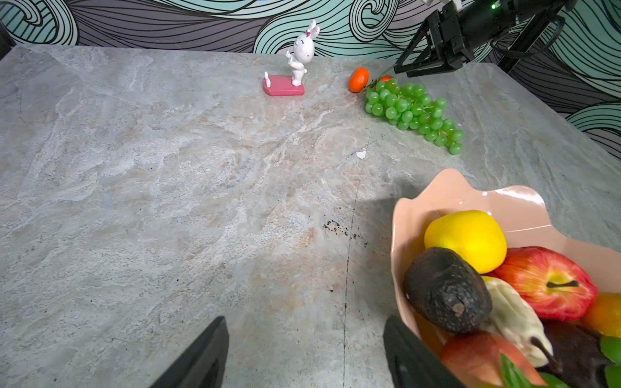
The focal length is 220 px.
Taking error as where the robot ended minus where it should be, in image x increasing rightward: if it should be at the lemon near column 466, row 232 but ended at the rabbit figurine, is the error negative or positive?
Negative.
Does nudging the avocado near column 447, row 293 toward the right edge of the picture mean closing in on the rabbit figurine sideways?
No.
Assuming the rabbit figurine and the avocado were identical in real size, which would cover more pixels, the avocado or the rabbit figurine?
The avocado.
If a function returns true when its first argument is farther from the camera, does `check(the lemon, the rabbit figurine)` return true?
No.
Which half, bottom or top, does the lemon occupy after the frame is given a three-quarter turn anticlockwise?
Bottom.
